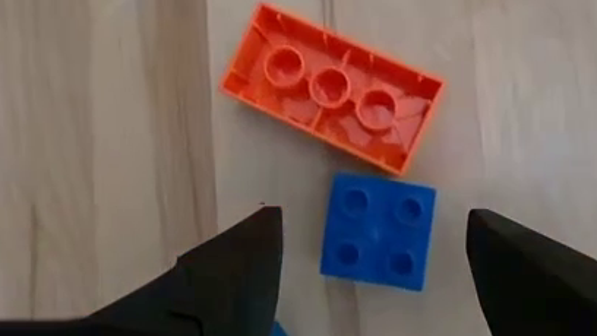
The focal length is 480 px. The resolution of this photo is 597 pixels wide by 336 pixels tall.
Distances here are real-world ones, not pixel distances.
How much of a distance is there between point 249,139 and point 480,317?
0.100 meters

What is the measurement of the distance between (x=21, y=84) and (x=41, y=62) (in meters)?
0.012

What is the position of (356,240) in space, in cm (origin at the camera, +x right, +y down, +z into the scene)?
(1.8, 2.2, 14.5)

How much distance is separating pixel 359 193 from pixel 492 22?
0.252 feet

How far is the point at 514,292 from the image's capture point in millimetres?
84

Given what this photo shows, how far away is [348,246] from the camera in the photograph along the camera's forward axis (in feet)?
0.480

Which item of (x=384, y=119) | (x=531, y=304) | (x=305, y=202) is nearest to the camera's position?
(x=531, y=304)

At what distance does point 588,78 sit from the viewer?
5.96 inches

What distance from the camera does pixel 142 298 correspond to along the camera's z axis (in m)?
0.067

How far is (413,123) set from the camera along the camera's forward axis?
0.470 feet

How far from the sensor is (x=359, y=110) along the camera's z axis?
143 millimetres

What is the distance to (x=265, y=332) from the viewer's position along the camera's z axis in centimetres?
9.0

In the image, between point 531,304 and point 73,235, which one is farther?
point 73,235

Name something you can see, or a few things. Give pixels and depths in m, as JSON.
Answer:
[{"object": "longer orange-red block", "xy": [331, 86], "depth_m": 0.150}, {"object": "small square blue block", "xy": [378, 230], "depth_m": 0.144}]

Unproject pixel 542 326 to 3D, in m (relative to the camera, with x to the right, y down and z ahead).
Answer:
(0.039, 0.026, 0.075)

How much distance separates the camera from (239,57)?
0.149 meters

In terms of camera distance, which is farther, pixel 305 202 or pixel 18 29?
pixel 18 29

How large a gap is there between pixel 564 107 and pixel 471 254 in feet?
0.264
